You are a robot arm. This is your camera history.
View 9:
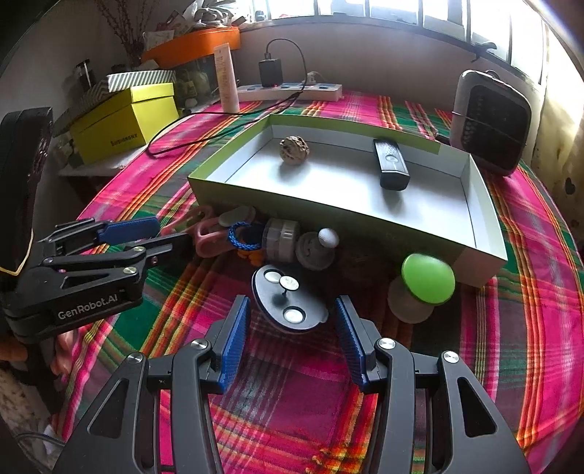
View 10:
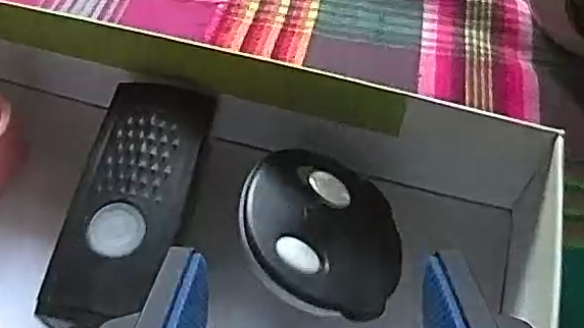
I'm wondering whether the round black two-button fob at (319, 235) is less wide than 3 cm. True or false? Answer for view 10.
False

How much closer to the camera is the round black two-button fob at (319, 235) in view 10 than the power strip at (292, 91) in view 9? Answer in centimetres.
24.8 cm

